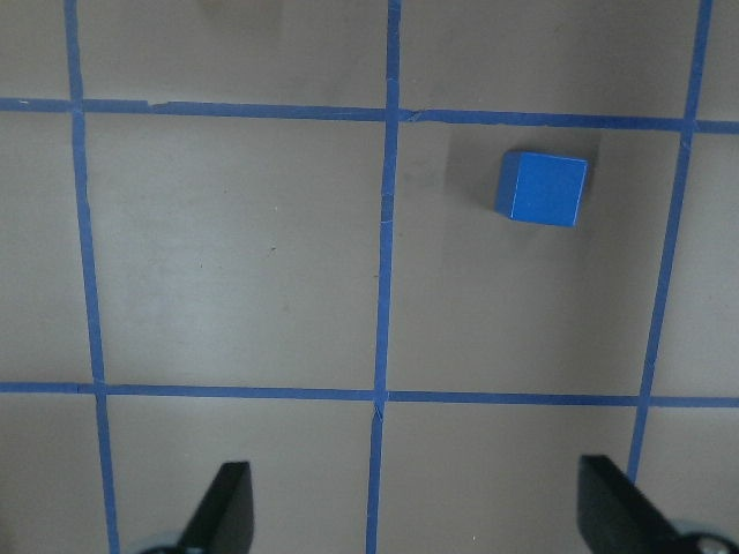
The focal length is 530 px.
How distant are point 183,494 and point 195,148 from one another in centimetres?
31.7

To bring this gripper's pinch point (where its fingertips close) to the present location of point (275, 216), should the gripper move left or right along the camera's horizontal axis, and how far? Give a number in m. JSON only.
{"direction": "left", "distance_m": 0.094}

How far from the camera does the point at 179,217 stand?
0.437m

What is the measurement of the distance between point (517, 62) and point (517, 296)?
7.45 inches

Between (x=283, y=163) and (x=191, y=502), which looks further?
(x=191, y=502)

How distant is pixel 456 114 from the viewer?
42.4cm

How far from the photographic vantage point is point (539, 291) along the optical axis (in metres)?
0.459

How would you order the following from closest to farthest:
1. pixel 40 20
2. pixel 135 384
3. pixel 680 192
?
pixel 40 20, pixel 680 192, pixel 135 384

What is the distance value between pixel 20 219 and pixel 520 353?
0.435 metres

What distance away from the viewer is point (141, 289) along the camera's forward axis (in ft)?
1.476

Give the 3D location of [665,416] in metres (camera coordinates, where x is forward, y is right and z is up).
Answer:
(0.488, 0.265, -0.131)

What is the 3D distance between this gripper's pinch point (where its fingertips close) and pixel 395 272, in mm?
299

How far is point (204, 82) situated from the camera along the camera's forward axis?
1.358 feet

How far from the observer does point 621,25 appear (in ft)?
1.349

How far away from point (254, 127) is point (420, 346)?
0.230 metres

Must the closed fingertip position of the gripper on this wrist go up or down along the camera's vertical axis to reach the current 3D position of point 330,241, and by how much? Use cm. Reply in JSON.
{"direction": "up", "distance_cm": 8.6}

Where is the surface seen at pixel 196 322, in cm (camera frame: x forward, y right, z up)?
(45.8, -15.4, -4.2)

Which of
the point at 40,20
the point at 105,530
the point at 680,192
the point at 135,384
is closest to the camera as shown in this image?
the point at 40,20

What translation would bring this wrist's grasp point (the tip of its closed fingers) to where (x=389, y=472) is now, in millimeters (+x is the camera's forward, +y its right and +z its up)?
(336, 1, -125)

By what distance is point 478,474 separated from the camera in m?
0.498

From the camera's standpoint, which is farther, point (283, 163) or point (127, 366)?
point (127, 366)

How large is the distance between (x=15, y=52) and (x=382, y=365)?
1.256 ft

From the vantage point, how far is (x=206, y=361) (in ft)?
1.531

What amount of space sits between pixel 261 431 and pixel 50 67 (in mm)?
344

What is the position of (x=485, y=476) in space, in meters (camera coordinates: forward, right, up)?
(0.499, 0.102, -0.190)

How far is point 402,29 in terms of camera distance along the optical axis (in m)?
0.408

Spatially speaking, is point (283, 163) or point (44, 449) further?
point (44, 449)
